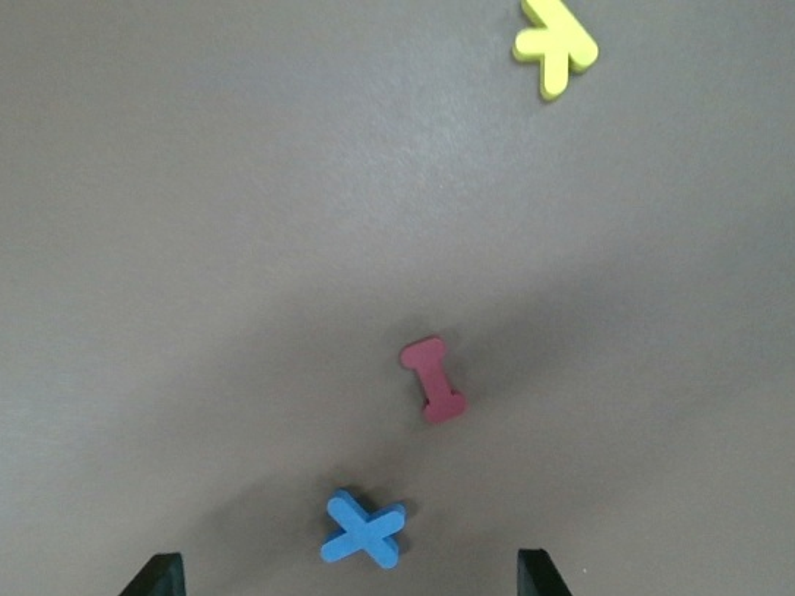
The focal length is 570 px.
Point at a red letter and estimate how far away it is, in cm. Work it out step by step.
Position in the image: (432, 380)
Edges: (417, 341), (449, 420)
Apparent span = √((449 − 417)² + (420 − 341)²) = 85 px
Real span ≈ 3.4 cm
Distance from the camera = focal length × real span ÷ apparent span = 570 × 3.4 ÷ 85 = 22.8 cm
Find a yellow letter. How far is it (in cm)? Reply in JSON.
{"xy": [557, 41], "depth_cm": 19.2}
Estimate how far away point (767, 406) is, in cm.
22.2
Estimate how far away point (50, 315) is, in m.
0.23
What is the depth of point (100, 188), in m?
0.21
